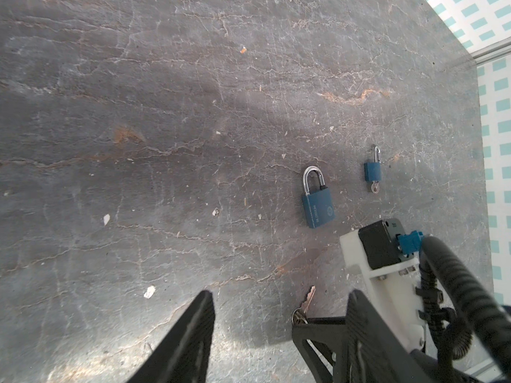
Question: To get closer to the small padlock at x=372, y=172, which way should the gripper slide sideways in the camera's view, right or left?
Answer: right

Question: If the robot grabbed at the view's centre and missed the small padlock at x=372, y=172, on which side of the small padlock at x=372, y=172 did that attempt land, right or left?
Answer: left

